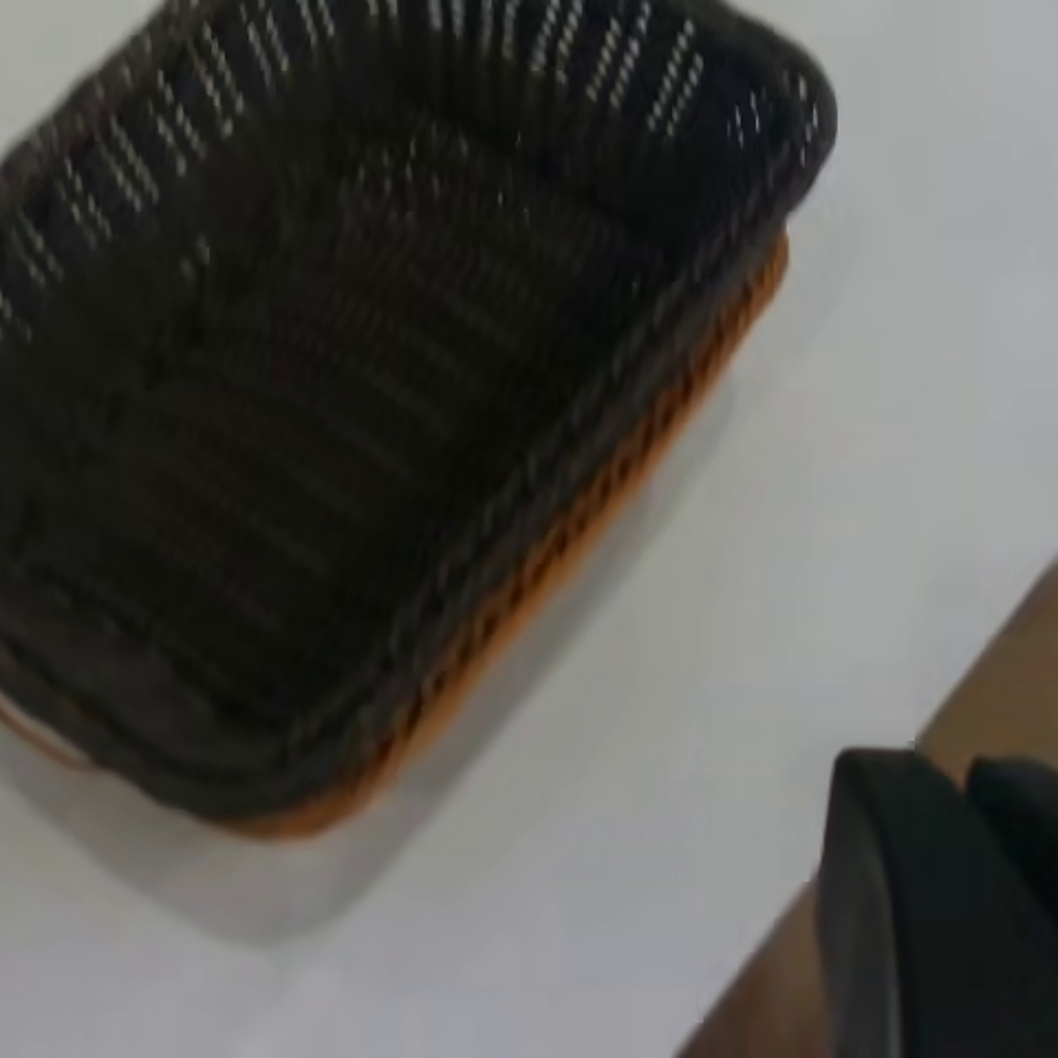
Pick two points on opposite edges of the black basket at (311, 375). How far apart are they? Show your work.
Actual size ≈ 23.6 cm
Edges: (73, 91), (587, 532)
Size in pixels = √((587 - 73)² + (532 - 91)²) = 677 px
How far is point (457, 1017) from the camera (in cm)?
42.4
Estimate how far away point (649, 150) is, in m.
0.52
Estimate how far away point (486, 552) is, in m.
0.39
